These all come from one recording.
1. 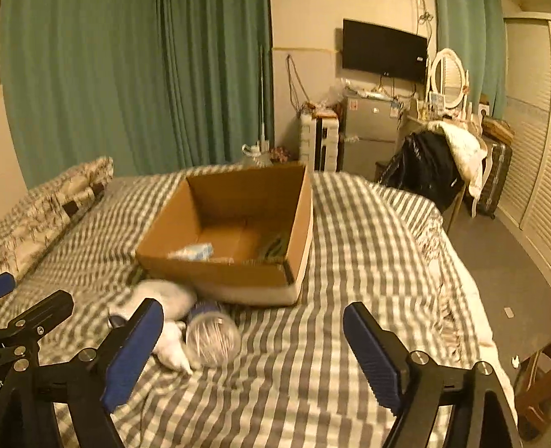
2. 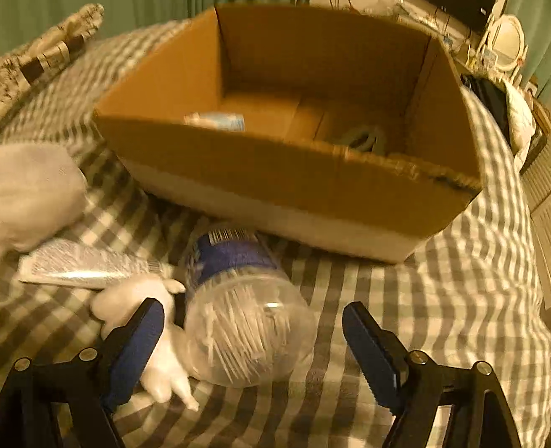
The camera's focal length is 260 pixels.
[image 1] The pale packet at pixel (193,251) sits 0.38 m from the camera.
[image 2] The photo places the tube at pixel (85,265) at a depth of 0.12 m.
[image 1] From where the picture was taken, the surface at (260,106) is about 2.04 m away.
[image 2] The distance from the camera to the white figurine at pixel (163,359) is 0.10 m.
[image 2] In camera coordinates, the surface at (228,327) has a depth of 0.11 m.
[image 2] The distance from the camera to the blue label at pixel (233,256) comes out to 0.13 m.
